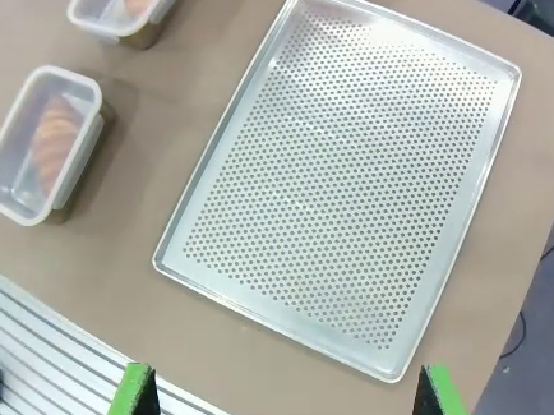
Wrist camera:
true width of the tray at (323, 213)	31 centimeters
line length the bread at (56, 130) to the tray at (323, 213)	35 centimeters
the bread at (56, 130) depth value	52 centimeters
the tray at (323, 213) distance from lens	51 centimeters
